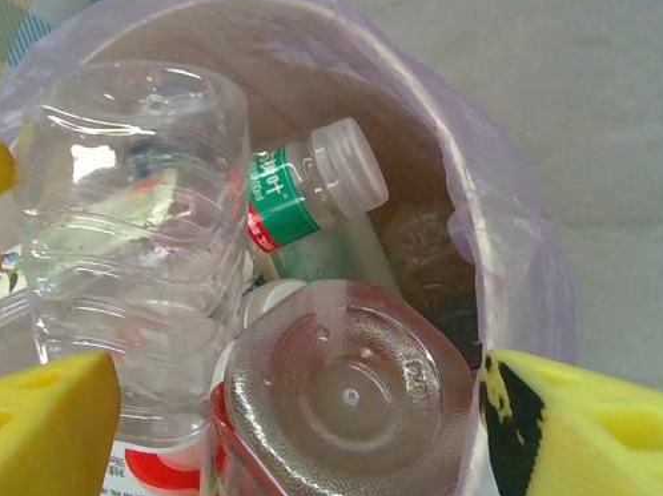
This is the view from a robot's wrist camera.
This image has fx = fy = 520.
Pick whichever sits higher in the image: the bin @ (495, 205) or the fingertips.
In the image, the bin @ (495, 205) appears higher than the fingertips.

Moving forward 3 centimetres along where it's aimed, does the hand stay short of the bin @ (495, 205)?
Yes

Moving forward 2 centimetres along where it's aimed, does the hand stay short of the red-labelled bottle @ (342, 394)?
Yes

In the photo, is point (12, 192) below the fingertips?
No.

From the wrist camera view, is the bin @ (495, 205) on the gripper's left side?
No

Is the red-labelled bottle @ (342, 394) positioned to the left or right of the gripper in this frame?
My answer: right.

